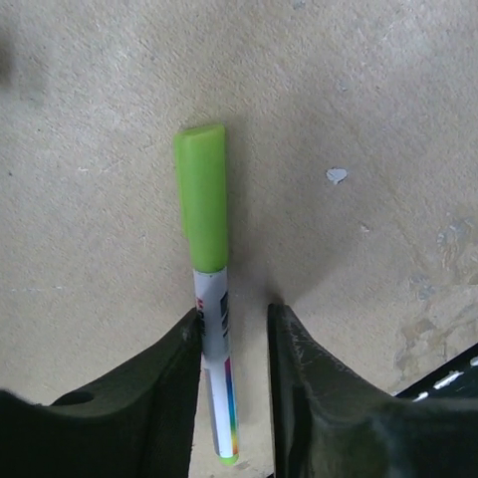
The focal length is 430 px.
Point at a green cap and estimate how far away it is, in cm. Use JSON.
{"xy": [198, 141], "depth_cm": 10.8}
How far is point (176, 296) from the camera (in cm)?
14.6
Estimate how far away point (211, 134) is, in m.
0.108
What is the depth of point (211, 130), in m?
0.108
